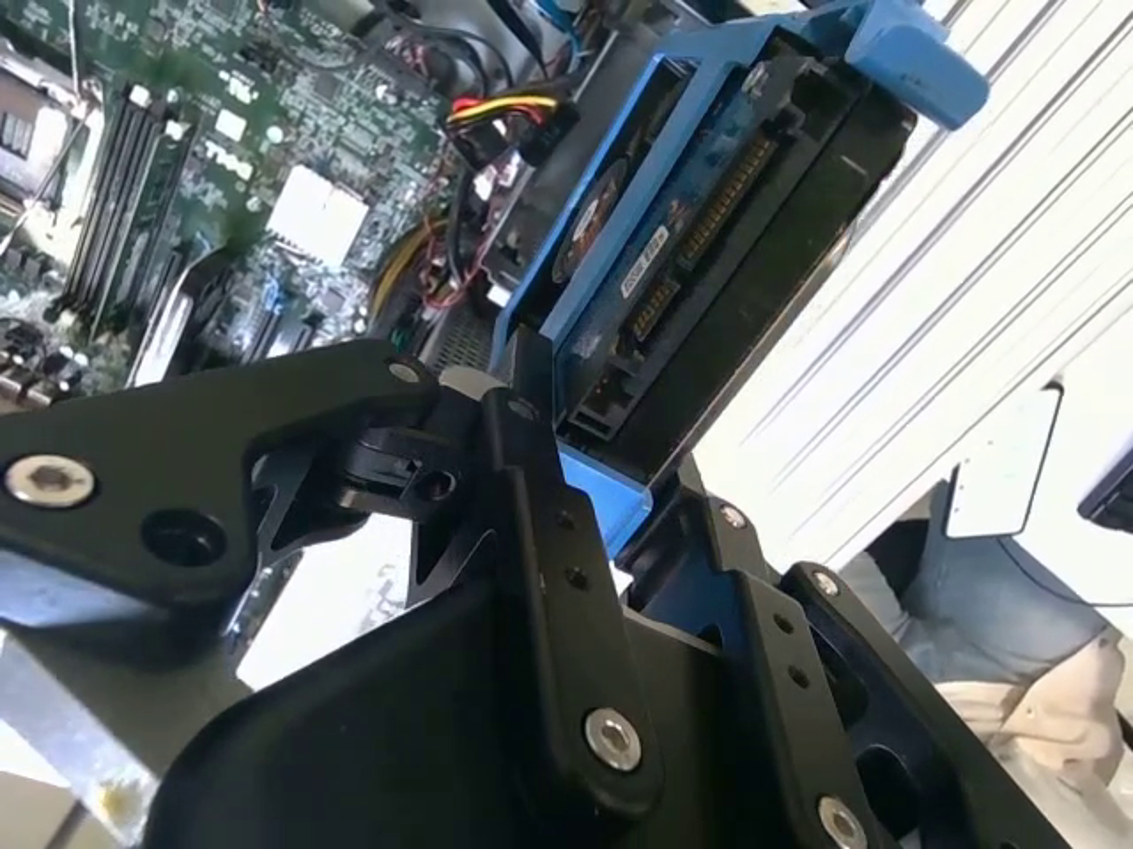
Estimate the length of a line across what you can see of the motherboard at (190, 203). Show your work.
Real span ≈ 21.1 cm
Opposite edges: (55, 203), (427, 203)
Apparent span = 427 − 55 = 372 px
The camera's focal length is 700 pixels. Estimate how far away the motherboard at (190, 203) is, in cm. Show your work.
Depth = focal length × real span / apparent span = 700 × 21.1 / 372 = 39.7 cm
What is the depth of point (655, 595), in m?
0.122
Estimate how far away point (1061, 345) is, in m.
0.458
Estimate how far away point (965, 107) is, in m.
0.099
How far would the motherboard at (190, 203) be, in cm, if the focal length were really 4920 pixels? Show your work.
Depth = focal length × real span / apparent span = 4920 × 21.1 / 372 = 279.1 cm
